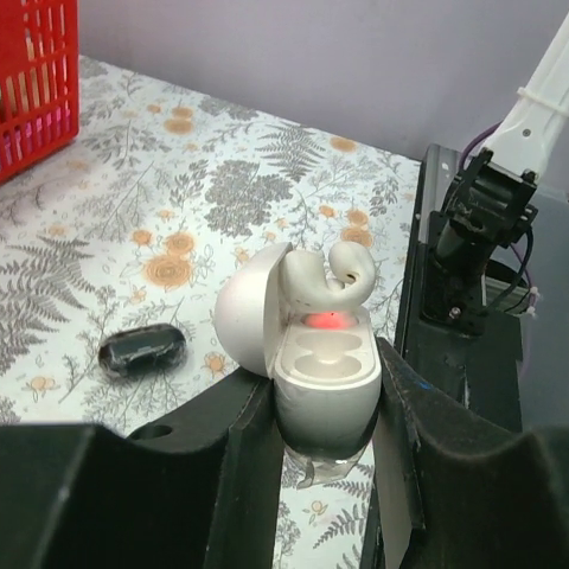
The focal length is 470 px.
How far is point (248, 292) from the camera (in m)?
0.101
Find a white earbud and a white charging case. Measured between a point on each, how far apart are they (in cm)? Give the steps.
White earbud: pixel (312, 295), depth ≈ 12.1 cm
White charging case: pixel (325, 370), depth ≈ 10.1 cm
Offset across the image ≈ 1.6 cm
Depth offset = 12.1 − 10.1 = 2.0 cm
Straight-line distance = √(offset across the image² + depth offset²) = √(1.6² + 2.0²) = 2.6 cm
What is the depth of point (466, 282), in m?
0.536
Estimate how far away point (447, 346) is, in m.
0.476
